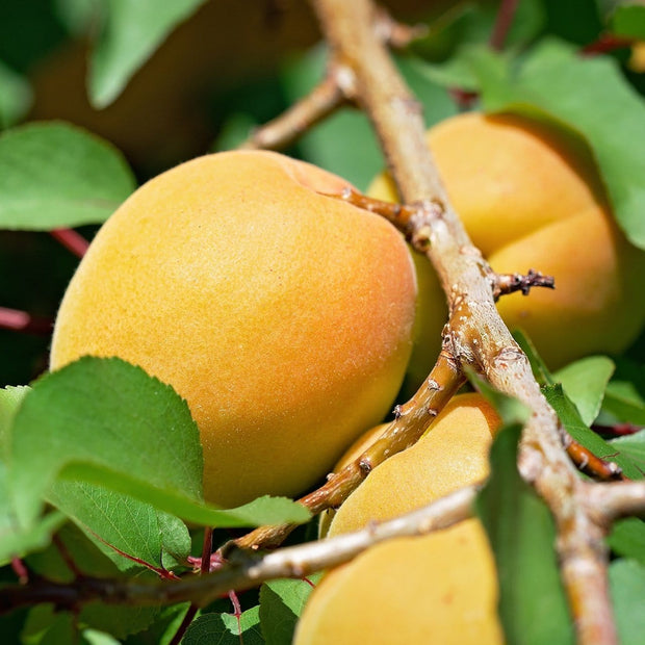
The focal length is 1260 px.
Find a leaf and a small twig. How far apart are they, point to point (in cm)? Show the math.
Leaf: at (118, 444), depth: about 14.6 cm
Small twig: at (372, 456), depth: about 16.5 cm
Difference in the image plane: about 3.0 cm
Depth difference = 16.5 - 14.6 = 1.9 cm
Distance = sqrt(difference in the image plane^2 + depth difference^2) = sqrt(3.0^2 + 1.9^2) = 3.6 cm
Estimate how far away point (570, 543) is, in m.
0.135
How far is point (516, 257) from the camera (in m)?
0.205
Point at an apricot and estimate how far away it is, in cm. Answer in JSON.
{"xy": [251, 313], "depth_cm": 16.7}
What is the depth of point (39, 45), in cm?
29.4
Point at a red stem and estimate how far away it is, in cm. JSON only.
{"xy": [71, 240], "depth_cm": 23.1}
